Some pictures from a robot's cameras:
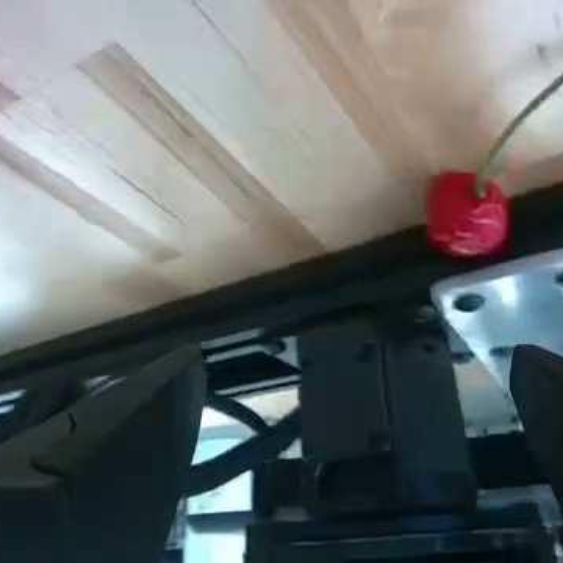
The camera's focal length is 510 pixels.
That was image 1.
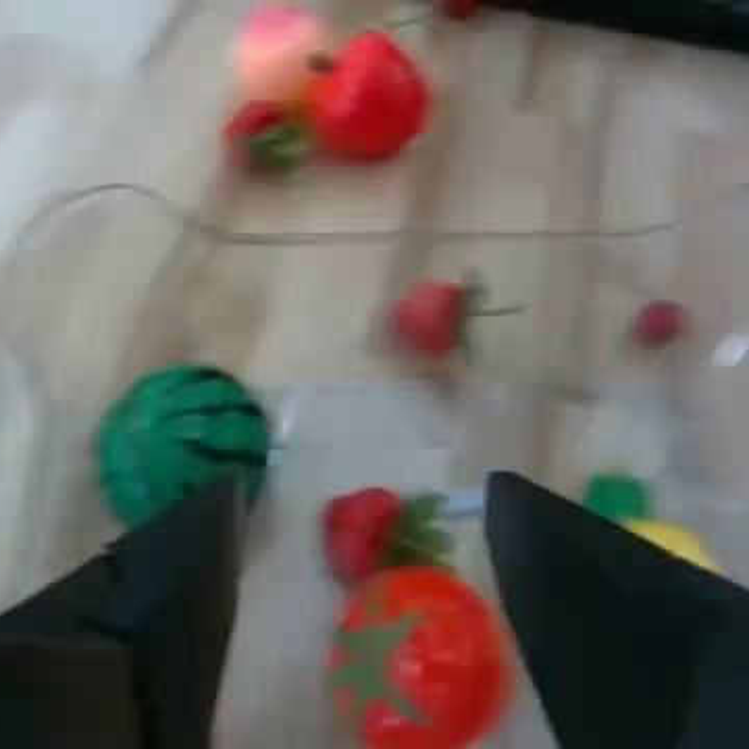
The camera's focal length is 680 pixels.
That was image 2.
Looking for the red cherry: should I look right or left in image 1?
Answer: right
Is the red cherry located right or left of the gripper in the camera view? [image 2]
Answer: right
